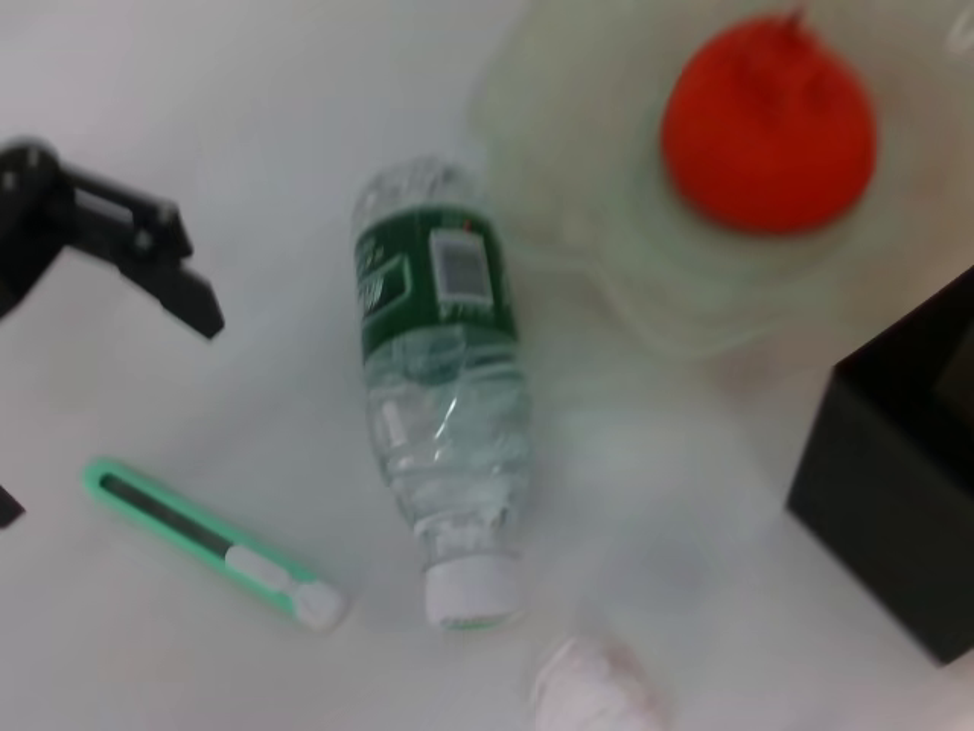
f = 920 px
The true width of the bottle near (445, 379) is 6 centimetres.
